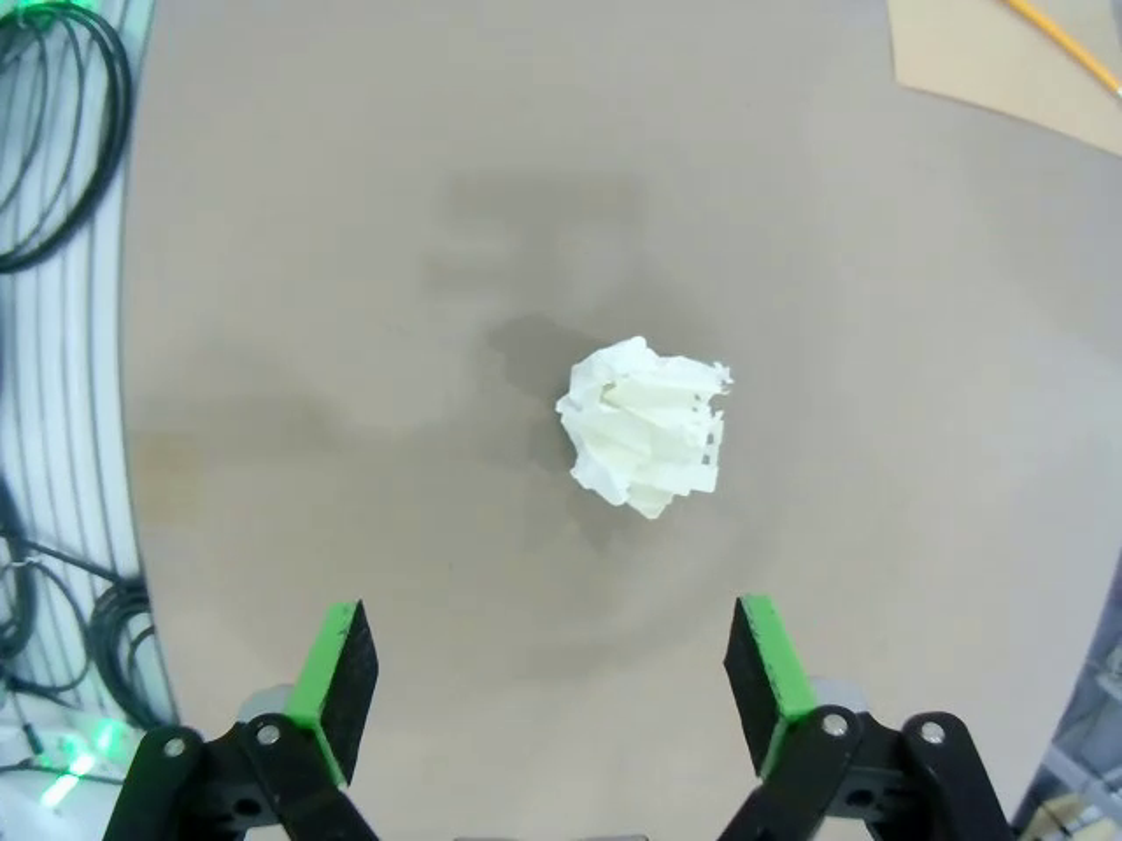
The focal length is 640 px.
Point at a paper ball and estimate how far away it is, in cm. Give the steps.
Pixel: (644, 423)
Opposite edges: (559, 399), (717, 452)
Apparent size = √((717 − 559)² + (452 − 399)²) = 167 px
Actual size ≈ 6.6 cm
Depth = focal length × actual size / apparent size = 640 × 6.6 / 167 = 25.3 cm
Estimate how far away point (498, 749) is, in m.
0.298
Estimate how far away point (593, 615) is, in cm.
28.4
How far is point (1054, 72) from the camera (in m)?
0.240
